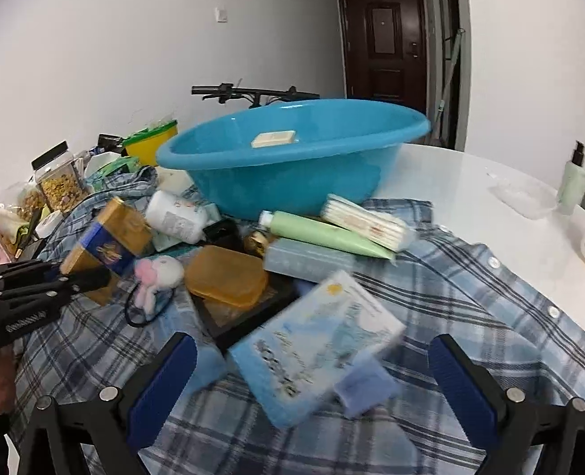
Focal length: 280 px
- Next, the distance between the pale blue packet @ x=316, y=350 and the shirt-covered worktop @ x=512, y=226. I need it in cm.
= 28.7
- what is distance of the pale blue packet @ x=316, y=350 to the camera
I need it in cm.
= 13.6
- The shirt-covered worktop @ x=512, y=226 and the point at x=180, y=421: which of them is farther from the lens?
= shirt-covered worktop @ x=512, y=226
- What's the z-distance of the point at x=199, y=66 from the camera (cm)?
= 107.2
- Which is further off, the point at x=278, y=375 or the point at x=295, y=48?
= point at x=295, y=48
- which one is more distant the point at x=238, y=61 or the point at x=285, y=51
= point at x=285, y=51
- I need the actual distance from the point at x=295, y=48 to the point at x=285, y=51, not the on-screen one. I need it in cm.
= 23.2
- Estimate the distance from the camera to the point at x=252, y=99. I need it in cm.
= 93.1
